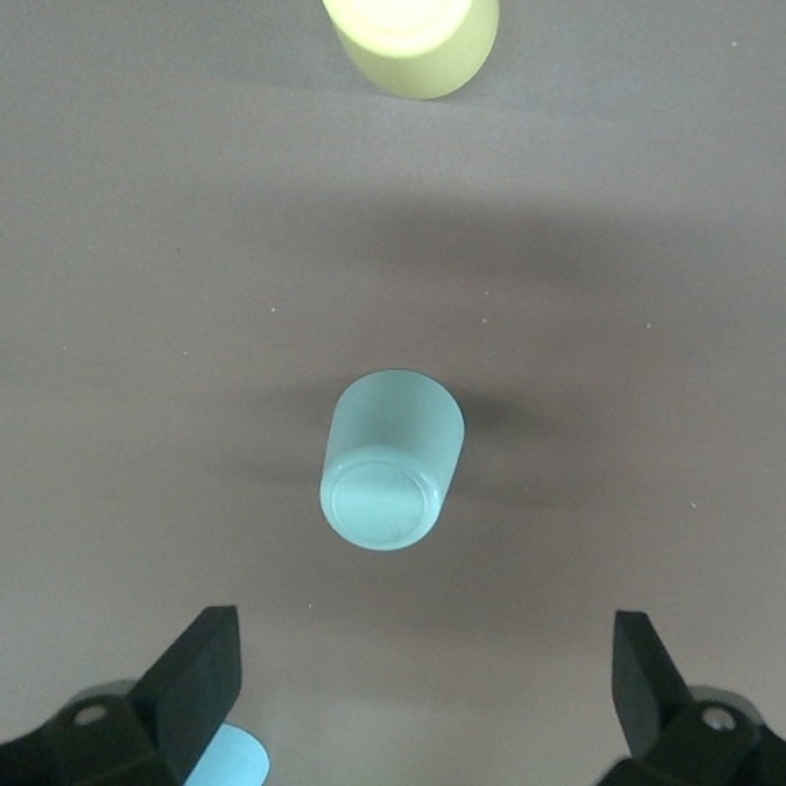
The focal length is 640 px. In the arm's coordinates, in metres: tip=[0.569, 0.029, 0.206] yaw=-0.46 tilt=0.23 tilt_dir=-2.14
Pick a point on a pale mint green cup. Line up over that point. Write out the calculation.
Pale mint green cup: at (395, 439)
Spot straight below the gripper: (460, 375)
Offset right in the picture: about -0.028 m
Offset up in the picture: about -0.008 m
Picture right, in the arm's axes = (cos(yaw), sin(yaw)) = (cos(-0.46), sin(-0.46)) = (0.896, -0.444)
Picture up, in the arm's axes = (-sin(yaw), cos(yaw)) = (0.444, 0.896)
Move = offset right * picture right + offset up * picture up = -0.028 * (0.896, -0.444) + (-0.008) * (0.444, 0.896) = (-0.029, 0.005) m
Goal = tip + move = (0.569, 0.029) + (-0.029, 0.005) = (0.540, 0.034) m
Length of the move = sqrt((-0.029)^2 + 0.005^2) = 0.029 m
Lined up before the move (within 0.02 m)? 0.029 >= 0.02, so no
